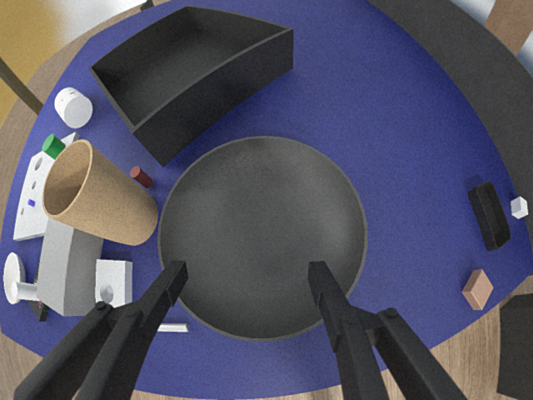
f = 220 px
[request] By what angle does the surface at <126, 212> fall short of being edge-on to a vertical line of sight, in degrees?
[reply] 1
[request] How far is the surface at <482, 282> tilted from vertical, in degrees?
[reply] 90
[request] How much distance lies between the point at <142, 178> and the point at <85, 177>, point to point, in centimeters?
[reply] 11.0
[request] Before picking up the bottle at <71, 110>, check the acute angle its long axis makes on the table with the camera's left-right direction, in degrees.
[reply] 34
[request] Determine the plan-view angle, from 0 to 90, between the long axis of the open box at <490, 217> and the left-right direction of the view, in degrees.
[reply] 77
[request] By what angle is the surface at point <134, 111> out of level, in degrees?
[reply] 0
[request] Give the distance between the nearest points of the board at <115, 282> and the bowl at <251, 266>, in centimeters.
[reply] 7.0
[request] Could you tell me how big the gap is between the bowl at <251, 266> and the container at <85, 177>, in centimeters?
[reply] 2.9
